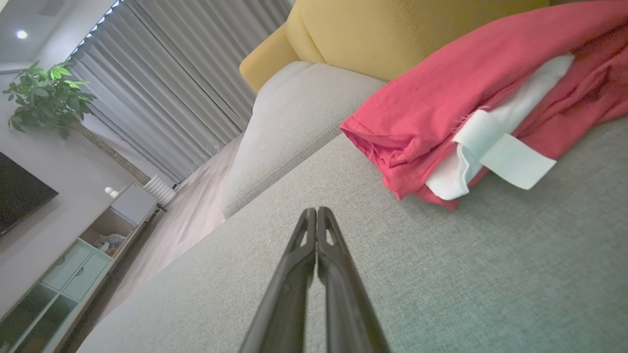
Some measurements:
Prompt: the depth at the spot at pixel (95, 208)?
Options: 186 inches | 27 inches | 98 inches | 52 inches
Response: 98 inches

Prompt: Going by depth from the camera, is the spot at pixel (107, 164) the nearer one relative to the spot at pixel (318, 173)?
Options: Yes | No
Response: No

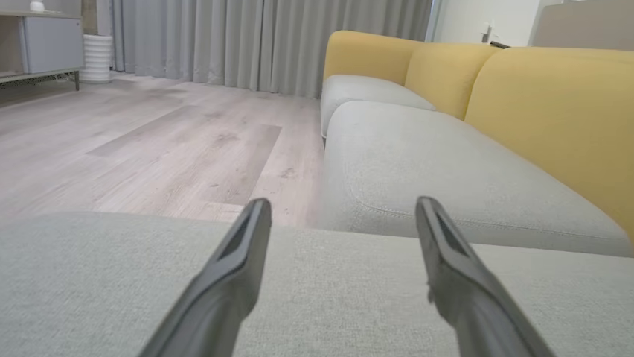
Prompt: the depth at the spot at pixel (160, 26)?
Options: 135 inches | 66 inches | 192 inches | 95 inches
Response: 135 inches

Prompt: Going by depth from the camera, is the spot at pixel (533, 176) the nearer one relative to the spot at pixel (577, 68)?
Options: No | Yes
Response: Yes

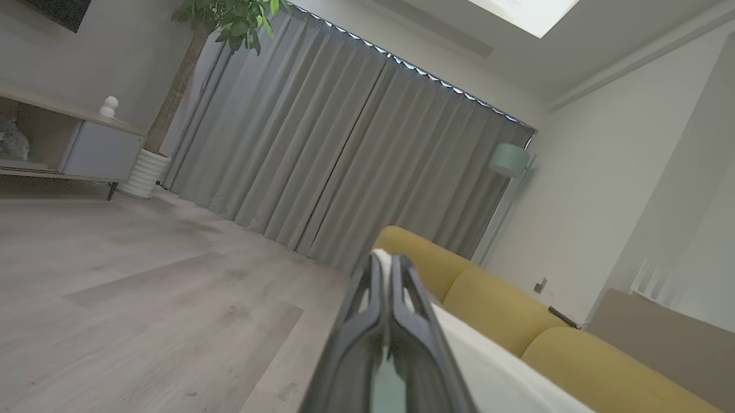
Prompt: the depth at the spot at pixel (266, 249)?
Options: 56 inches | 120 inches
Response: 120 inches

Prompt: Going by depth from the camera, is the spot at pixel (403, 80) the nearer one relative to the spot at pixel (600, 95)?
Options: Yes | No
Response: No

